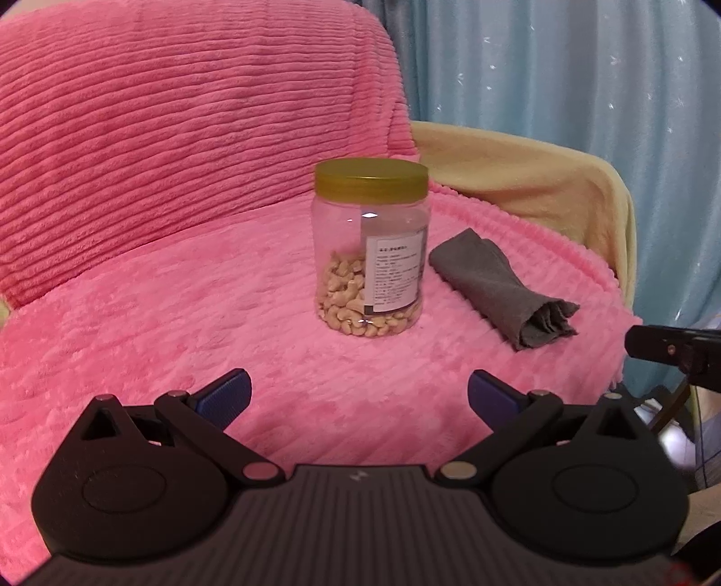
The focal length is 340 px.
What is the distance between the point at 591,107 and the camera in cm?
52.4

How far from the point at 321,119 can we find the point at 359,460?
0.59 metres

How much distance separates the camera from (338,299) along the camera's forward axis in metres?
0.30

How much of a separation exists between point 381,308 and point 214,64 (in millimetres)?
453

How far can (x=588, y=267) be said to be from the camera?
0.41 metres

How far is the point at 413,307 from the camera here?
1.059 feet

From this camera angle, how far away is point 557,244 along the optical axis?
0.46m

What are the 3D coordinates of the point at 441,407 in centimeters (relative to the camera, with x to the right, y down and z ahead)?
(6.6, 8.6, 25.5)

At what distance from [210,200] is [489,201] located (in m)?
0.53

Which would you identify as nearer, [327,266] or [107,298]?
[327,266]

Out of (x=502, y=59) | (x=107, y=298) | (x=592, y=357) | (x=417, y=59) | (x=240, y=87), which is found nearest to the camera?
(x=592, y=357)

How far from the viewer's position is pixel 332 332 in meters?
0.33

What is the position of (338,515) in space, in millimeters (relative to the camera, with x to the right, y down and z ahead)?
(-3, 37, 50)

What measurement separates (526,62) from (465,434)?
803mm

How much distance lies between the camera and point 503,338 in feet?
1.04

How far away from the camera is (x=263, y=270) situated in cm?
41.4

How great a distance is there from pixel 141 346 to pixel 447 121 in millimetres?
790

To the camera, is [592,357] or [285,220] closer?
[592,357]

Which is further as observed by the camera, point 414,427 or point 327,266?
point 327,266

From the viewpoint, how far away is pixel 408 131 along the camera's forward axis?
0.68 meters

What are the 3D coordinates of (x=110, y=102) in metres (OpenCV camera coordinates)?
(-0.335, -0.267, 0.311)

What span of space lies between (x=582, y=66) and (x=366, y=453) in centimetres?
83.3

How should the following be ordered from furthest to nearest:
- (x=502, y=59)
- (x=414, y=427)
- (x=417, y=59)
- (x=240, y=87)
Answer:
1. (x=417, y=59)
2. (x=502, y=59)
3. (x=240, y=87)
4. (x=414, y=427)
